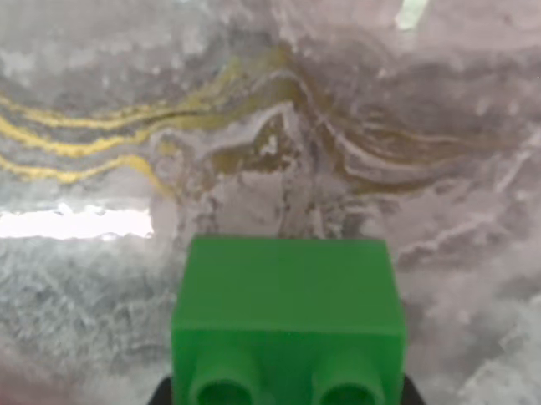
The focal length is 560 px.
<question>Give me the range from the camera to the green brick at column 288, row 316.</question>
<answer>~7.8 cm</answer>
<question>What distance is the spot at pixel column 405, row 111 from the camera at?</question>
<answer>~8.3 cm</answer>
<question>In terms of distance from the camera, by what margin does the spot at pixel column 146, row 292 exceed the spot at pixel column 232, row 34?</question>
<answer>~2.3 cm</answer>
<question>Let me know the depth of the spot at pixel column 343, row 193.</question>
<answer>~9.1 cm</answer>
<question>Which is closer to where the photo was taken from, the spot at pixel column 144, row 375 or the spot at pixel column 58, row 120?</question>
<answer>The spot at pixel column 58, row 120</answer>
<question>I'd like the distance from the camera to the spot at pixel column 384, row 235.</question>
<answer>~9.4 cm</answer>
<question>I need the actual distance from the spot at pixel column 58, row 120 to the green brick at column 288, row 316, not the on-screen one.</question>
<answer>~4.4 cm</answer>
